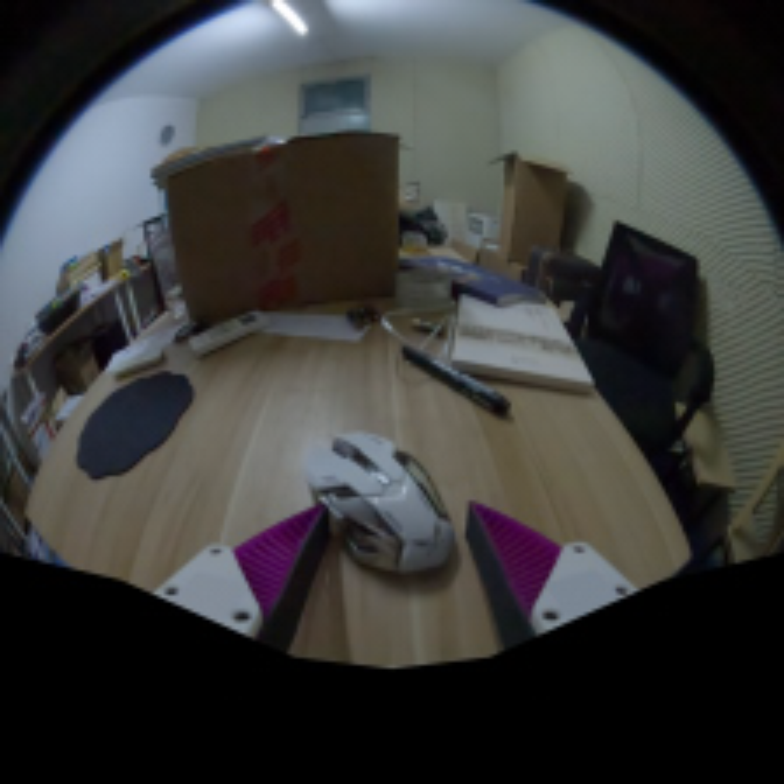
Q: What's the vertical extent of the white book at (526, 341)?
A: around 1.9 centimetres
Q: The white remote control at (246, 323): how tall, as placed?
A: around 1.9 centimetres
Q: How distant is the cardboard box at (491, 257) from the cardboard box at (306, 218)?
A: around 208.5 centimetres
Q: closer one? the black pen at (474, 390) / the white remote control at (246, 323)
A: the black pen
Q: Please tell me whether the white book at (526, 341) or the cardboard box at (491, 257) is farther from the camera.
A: the cardboard box
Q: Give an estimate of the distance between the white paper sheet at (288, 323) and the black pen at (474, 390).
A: around 31.7 centimetres
